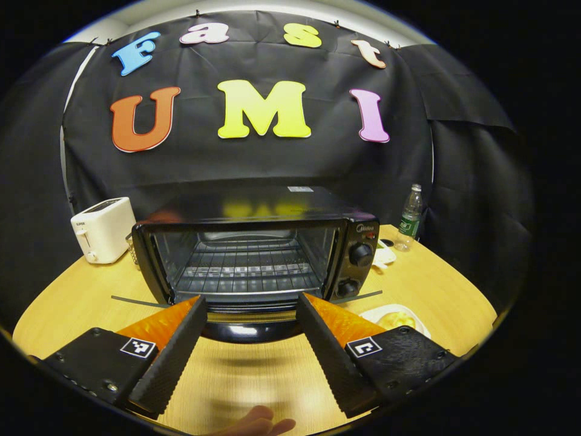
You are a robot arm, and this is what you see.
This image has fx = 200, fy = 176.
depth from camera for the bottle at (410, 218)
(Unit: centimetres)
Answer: 45.5 centimetres
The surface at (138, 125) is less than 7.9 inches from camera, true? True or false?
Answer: False
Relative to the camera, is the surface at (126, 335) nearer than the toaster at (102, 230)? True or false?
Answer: True
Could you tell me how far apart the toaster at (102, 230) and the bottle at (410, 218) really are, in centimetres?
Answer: 78.4 centimetres
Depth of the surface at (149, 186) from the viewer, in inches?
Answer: 21.2 inches
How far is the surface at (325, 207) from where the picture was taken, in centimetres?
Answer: 26.9 centimetres
